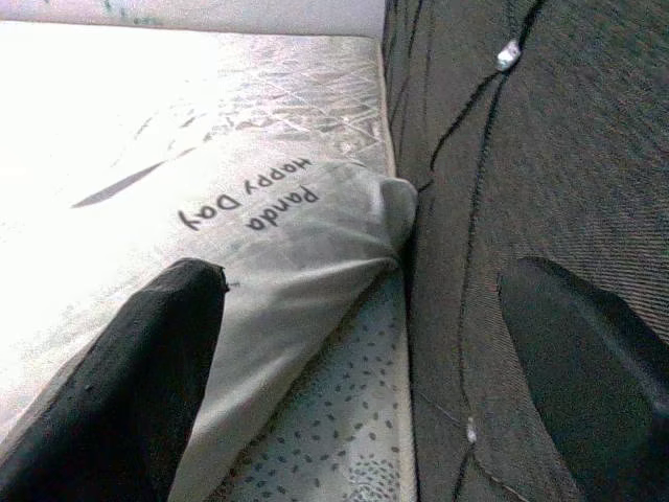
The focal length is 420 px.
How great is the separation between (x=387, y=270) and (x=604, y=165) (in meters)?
0.404

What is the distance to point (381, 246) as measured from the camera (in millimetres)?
471

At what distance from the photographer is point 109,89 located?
0.962 metres

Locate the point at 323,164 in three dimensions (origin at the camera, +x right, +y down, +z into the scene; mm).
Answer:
(-11, -93, 474)

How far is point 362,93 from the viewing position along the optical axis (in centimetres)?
95.0

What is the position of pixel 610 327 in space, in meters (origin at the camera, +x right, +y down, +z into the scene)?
(0.044, 0.013, 0.068)

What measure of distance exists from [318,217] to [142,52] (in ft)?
3.139

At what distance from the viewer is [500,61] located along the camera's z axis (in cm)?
23.4

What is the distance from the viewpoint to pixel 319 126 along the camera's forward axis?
0.851 meters

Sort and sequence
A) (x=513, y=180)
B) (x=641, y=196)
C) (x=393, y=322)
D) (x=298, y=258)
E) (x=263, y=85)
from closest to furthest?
1. (x=641, y=196)
2. (x=513, y=180)
3. (x=298, y=258)
4. (x=393, y=322)
5. (x=263, y=85)

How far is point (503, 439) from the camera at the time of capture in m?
0.200

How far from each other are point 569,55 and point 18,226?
0.726m

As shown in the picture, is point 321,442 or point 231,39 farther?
point 231,39

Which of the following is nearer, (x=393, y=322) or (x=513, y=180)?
(x=513, y=180)

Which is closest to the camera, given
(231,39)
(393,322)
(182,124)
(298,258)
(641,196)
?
(641,196)

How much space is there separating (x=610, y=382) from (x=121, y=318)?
7.8cm

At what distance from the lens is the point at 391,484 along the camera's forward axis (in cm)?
38.2

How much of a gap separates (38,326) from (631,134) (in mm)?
367

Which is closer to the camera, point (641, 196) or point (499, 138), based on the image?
point (641, 196)

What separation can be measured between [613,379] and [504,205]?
161 mm

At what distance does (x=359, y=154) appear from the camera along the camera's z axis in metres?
0.773

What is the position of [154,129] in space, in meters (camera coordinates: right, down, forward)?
(-0.353, -0.234, 0.838)

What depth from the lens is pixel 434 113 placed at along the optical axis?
15.76 inches
